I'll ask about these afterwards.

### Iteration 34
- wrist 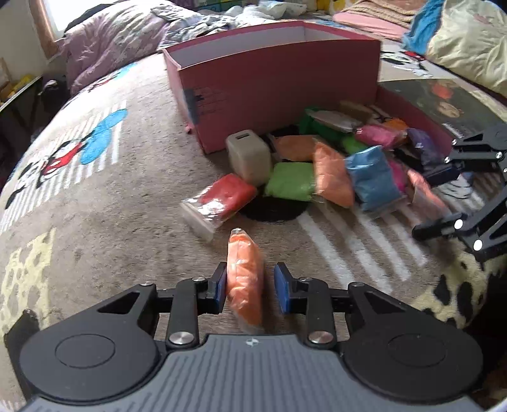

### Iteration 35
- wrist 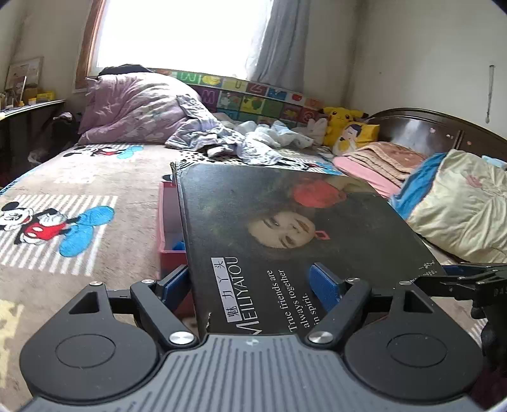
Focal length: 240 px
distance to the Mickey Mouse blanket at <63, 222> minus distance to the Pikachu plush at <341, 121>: -129 cm
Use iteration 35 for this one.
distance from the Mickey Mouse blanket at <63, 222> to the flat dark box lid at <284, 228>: 46 cm
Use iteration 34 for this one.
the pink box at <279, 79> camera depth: 22 cm
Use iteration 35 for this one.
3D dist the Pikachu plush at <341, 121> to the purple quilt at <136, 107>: 145 cm
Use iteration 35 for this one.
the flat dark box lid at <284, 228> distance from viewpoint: 18 cm
